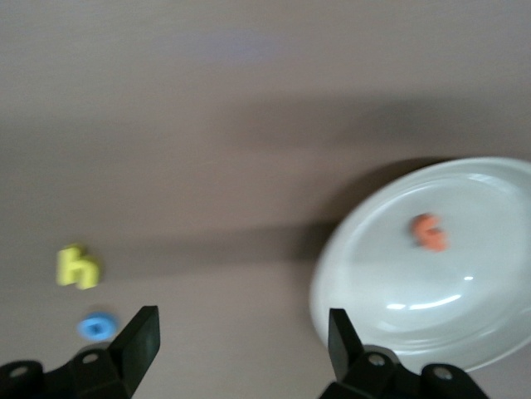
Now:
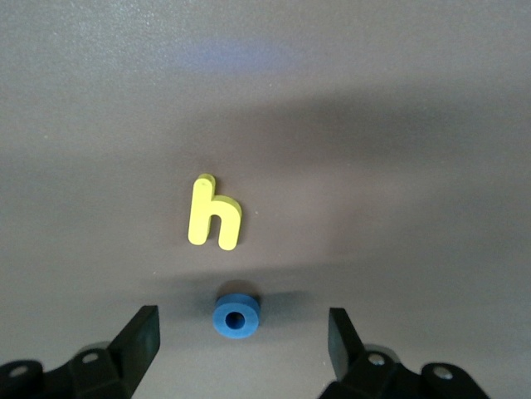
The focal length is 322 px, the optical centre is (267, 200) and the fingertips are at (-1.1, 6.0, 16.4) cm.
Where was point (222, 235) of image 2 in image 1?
[85, 280]
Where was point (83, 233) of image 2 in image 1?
out of view
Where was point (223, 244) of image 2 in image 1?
[84, 285]
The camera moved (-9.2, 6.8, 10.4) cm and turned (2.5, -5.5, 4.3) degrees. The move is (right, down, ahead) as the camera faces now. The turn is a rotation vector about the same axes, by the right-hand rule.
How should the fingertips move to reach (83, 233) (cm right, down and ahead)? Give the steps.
Same point in image 1: out of view, so can't triangulate
Depth ≈ 16.0 cm
Right of the camera = (x - centre x) · depth / focal length = (83 - 267) · 16.0 / 322 = -9.1 cm
Down from the camera = (y - centre y) · depth / focal length = (233 - 200) · 16.0 / 322 = 1.6 cm
From the fingertips = (right, down, depth) - fingertips = (-9.1, 1.6, 16.0) - (-1.1, 6.0, 16.4) = (-8.0, -4.4, -0.4) cm
Between the fingers? no
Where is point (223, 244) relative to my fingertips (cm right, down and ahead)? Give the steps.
Same point in image 1: (84, 285)
Lens distortion: small
Corrected for the turn = (84, 285) rotated by (-2.5, 5.5, -4.3) degrees = (128, 308)
Disparity in x = 128 - 223 = -95 px
Pixels from centre = 128 - 267 = -139 px
Depth = (focal length · move right - pixels from centre · move ahead) / disparity = (322 · (-9.2) - (-139) · 10.4) / (-95) = (-2962.4 - (-1445.6)) / (-95) = -1516.8 / (-95) = 16.0 cm
Right of the camera = (x - centre x) · depth / focal length = (223 - 267) · 16.0 / 322 = -2.2 cm
Down from the camera = (y - centre y) · depth / focal length = (244 - 200) · 16.0 / 322 = 2.2 cm
From the fingertips = (right, down, depth) - fingertips = (-2.2, 2.2, 16.0) - (-1.1, 6.0, 16.4) = (-1.1, -3.8, -0.4) cm
Between the fingers? no
